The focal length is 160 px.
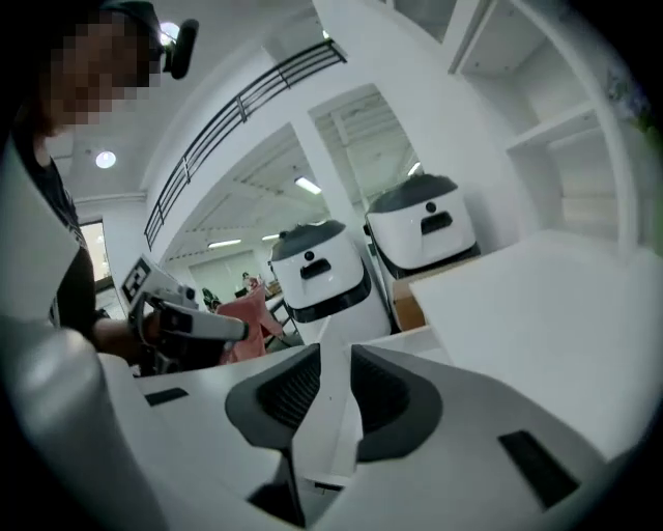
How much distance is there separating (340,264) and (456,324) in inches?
26.46

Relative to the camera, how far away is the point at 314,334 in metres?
0.917

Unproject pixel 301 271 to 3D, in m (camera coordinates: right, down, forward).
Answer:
(-0.171, 0.006, 0.836)

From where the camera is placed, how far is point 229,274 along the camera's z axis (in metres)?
5.161

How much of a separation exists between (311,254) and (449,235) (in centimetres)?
71.0

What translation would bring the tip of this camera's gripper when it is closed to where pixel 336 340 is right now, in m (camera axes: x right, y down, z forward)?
(0.016, 0.153, 0.323)

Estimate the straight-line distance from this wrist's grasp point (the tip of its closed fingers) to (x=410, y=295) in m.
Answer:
0.475

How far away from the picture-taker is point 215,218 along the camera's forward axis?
310.2cm

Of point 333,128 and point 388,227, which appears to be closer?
point 388,227

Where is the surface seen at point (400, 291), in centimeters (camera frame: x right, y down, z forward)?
(24.8, 8.0, 54.1)

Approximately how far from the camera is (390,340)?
0.400 m

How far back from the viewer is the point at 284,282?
88.3 cm

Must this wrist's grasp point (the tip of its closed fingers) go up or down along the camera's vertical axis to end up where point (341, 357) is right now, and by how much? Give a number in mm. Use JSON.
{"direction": "down", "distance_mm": 206}

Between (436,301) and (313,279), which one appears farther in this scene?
(313,279)

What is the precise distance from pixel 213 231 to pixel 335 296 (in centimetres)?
455.7

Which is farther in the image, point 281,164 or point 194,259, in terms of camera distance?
point 194,259

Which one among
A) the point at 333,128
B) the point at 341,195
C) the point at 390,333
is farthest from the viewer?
the point at 333,128

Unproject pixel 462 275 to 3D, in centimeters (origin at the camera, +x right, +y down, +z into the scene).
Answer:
(30.5, 1.2, 30.3)

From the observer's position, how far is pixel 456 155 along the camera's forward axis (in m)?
0.665

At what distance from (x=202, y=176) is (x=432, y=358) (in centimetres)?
314.7

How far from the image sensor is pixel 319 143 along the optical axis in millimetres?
1337

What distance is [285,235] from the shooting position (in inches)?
33.54

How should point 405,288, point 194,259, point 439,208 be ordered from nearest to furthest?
point 405,288 → point 439,208 → point 194,259

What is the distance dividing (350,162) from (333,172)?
7.858ft

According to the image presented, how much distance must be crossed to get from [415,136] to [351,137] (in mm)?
1761

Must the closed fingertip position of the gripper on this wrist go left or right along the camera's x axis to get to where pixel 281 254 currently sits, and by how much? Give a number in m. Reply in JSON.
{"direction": "left", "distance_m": 0.285}

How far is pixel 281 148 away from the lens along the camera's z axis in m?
2.020
